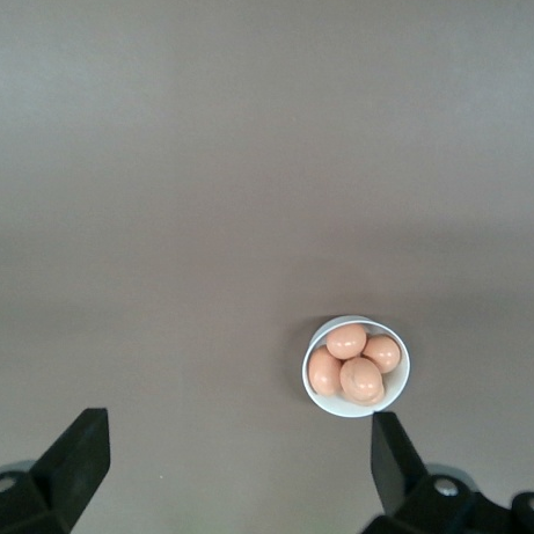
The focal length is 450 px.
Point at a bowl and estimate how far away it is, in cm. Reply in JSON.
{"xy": [336, 406], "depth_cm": 49.9}
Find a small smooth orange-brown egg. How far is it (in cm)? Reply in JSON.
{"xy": [323, 366], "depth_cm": 48.8}
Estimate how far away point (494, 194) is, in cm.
49.1
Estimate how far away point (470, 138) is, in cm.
47.6
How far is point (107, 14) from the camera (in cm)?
43.6
